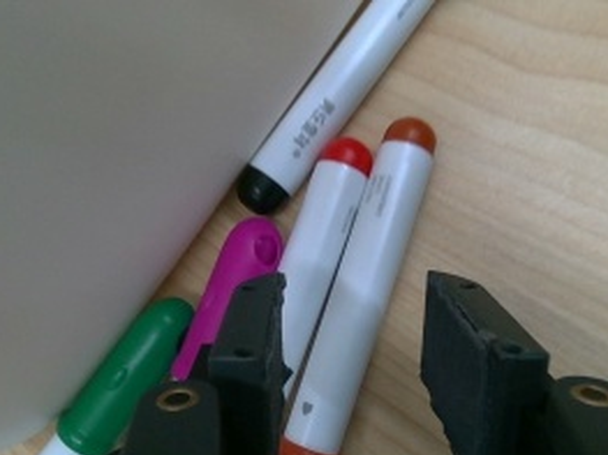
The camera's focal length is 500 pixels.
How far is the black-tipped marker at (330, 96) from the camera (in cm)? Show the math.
Actual size ≈ 1.4 cm
Edges: (310, 81), (351, 112)
Apparent size = √((351 − 310)² + (112 − 81)²) = 51 px
Distance = focal length × actual size ÷ apparent size = 500 × 1.4 ÷ 51 = 13.7 cm
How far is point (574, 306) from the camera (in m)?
0.127
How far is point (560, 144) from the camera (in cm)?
13.6
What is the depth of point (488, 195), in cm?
13.7
